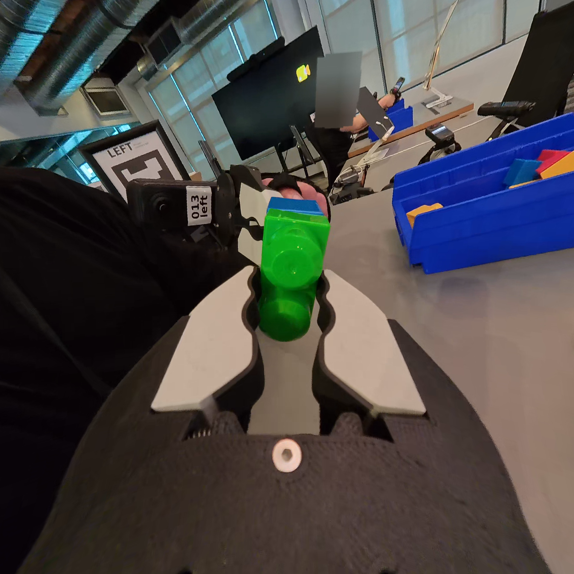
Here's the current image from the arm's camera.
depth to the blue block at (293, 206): 0.13 meters
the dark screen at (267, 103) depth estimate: 3.41 meters
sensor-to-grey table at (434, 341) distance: 0.27 meters
